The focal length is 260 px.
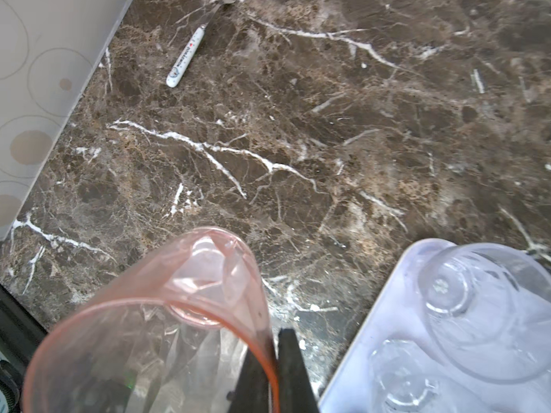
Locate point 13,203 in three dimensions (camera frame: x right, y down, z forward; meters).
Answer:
(-0.440, -0.005, 0.439)

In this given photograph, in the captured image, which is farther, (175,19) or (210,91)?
(175,19)

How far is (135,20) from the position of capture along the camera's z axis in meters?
0.383

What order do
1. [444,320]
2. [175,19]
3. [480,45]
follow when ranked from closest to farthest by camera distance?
[444,320] < [480,45] < [175,19]

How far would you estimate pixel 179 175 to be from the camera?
344mm

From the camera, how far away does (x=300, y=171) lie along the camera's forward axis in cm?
30.9

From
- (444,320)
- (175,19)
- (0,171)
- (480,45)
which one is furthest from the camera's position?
(0,171)

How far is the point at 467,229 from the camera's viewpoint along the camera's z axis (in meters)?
0.268

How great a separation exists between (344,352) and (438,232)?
152 millimetres

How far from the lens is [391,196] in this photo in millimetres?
285

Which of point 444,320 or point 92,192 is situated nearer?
point 444,320

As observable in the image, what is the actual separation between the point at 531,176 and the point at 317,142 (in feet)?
0.697

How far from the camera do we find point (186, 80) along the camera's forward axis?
1.164ft

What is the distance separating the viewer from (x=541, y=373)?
17.0 centimetres

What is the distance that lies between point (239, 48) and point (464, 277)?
1.168 ft

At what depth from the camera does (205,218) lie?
0.331 meters

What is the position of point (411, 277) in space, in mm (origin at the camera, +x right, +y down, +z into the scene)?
(135, 65, 266)

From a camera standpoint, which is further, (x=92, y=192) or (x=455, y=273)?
(x=92, y=192)

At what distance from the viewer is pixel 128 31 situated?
1.261 ft

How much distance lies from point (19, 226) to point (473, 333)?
584mm

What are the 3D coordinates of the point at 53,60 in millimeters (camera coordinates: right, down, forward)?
(-342, -211, 394)

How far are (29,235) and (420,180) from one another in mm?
533

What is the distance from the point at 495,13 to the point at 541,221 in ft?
0.694
